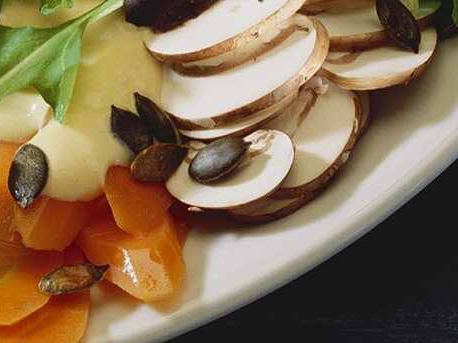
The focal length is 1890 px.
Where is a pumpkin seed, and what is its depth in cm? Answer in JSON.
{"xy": [71, 278], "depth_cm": 41.2}
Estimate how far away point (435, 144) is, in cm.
41.4
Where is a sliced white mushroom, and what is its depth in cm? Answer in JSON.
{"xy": [239, 15], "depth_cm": 43.2}
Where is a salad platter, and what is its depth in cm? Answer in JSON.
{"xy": [215, 244], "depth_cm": 42.3}
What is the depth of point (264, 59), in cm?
42.7
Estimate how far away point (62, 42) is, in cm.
42.9
